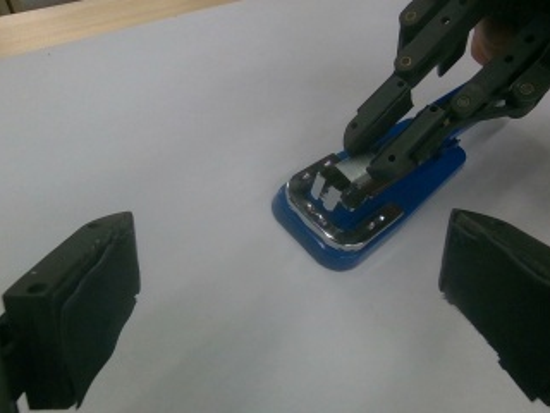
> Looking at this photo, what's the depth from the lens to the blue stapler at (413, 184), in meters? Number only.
0.223
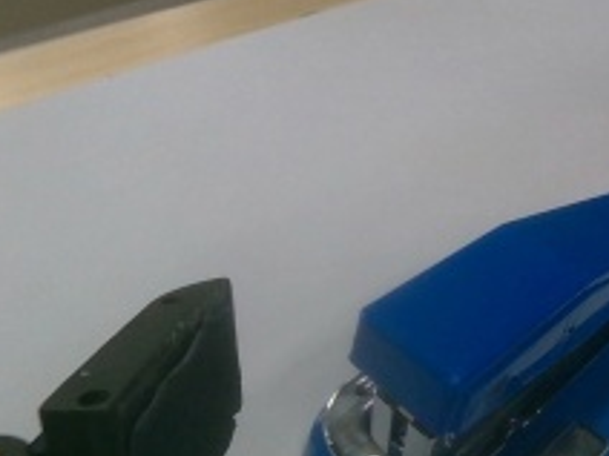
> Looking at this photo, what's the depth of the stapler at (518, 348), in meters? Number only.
0.105
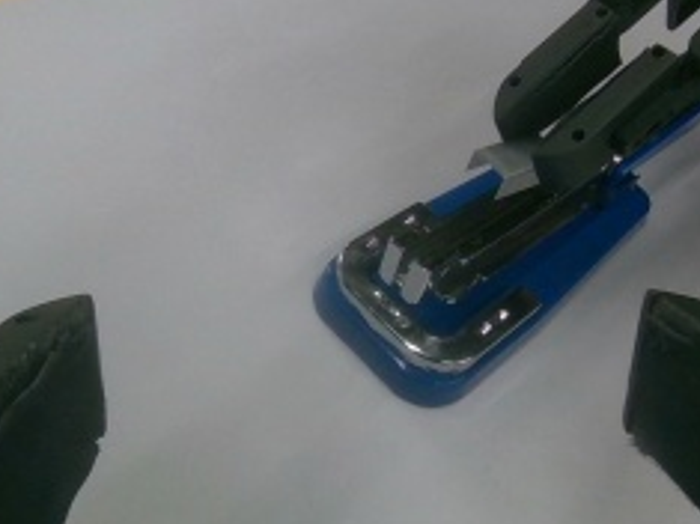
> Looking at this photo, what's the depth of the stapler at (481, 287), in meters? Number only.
0.196
